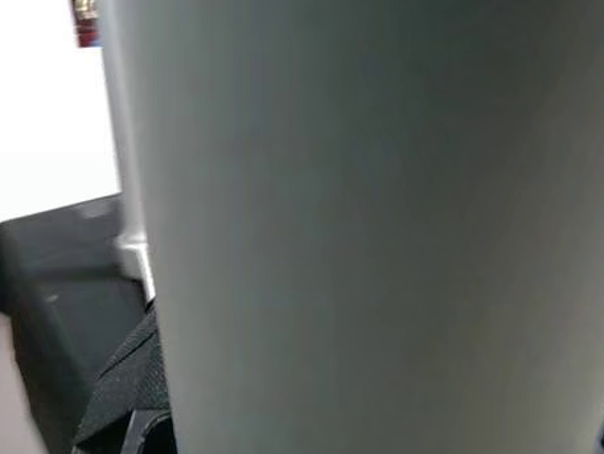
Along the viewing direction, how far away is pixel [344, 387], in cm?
5.2 cm
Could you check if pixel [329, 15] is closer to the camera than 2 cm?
no
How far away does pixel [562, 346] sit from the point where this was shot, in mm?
52 mm
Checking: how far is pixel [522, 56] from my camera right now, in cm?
3.9 cm
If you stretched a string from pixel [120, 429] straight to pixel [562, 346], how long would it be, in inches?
2.0 in
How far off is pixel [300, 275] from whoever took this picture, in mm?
48 mm
